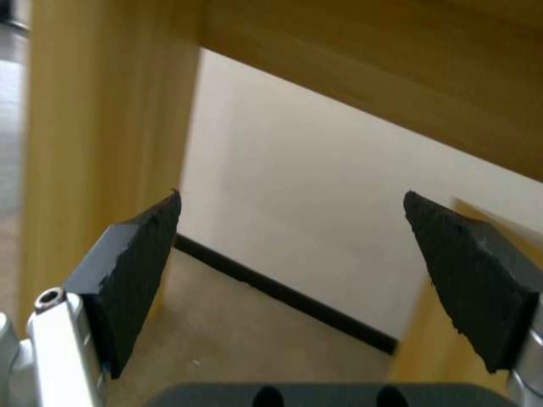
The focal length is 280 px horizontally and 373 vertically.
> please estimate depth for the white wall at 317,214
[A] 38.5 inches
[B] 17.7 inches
A
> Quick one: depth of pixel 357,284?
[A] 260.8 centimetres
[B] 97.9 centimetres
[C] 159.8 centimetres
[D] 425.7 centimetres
B
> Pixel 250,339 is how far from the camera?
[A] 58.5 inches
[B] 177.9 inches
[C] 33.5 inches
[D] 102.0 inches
C
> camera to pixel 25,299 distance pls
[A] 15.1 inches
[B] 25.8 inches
A
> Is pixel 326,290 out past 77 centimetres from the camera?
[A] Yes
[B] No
A
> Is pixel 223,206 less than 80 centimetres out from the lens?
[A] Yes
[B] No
B
